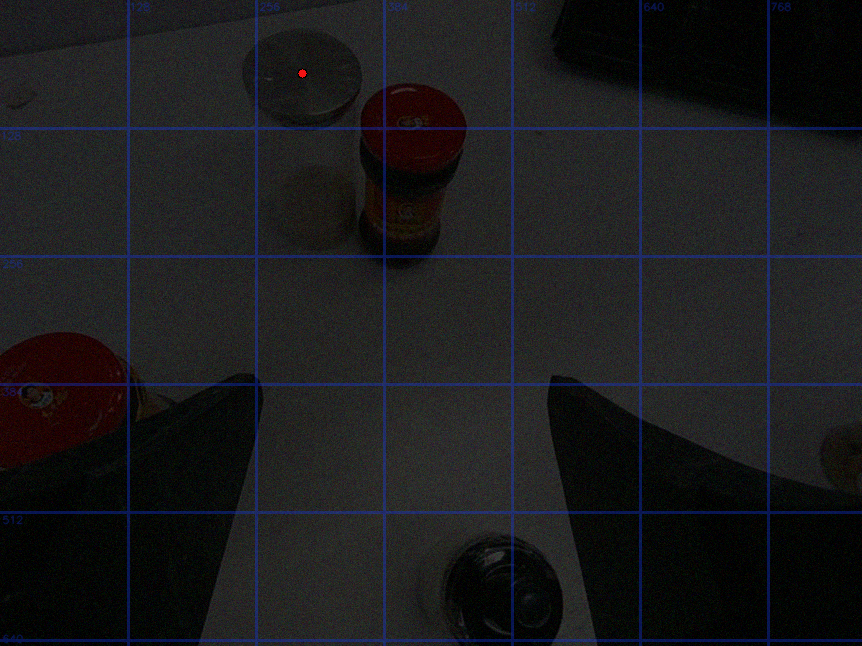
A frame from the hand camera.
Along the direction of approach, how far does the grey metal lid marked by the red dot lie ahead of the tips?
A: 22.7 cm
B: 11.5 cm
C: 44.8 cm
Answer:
A
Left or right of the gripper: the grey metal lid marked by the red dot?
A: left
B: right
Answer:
A
